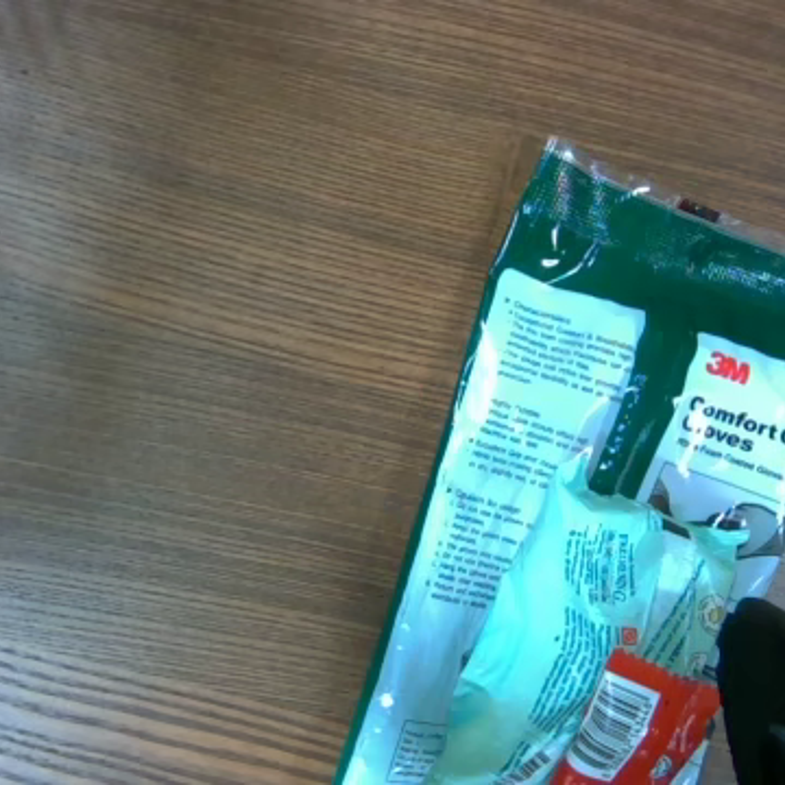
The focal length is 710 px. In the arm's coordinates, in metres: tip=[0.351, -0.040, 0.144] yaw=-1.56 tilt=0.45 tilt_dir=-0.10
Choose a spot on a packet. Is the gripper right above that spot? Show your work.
Packet: at (646, 295)
Going straight down, the gripper lands at: (322, 487)
Offset right in the picture ≈ 0.111 m
Offset up in the picture ≈ 0.068 m
Picture right, in the arm's axes = (cos(yaw), sin(yaw)) = (cos(-1.56), sin(-1.56)) = (0.011, -1.000)
Picture up, in the arm's axes = (-sin(yaw), cos(yaw)) = (1.000, 0.011)
Move = offset right × picture right + offset up × picture up = 0.111 × (0.011, -1.000) + 0.068 × (1.000, 0.011) = (0.069, -0.110) m
Target = tip + move = (0.351, -0.040) + (0.069, -0.110) = (0.420, -0.150) m
Length of the move = √(0.069² + (-0.110)²) = 0.130 m
Lined up (within 0.02 m)? 0.130 ≥ 0.02, so no
